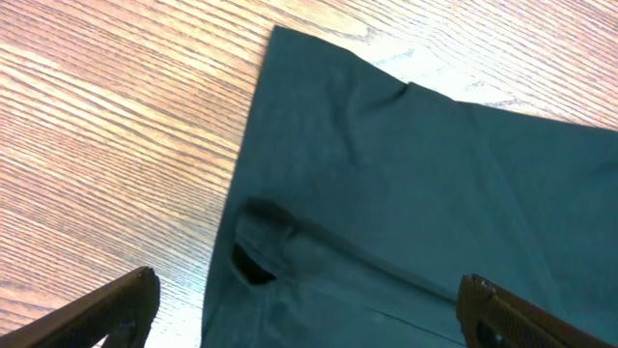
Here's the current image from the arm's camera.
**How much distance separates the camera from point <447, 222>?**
25.0 centimeters

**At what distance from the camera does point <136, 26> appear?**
22.5 centimeters

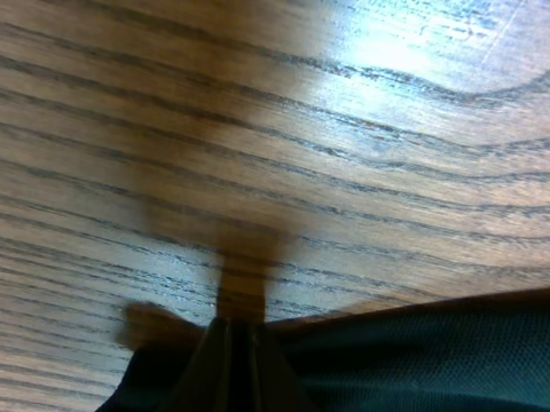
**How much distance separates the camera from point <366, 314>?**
9.7 centimeters

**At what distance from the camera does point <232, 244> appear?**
8.6 centimeters

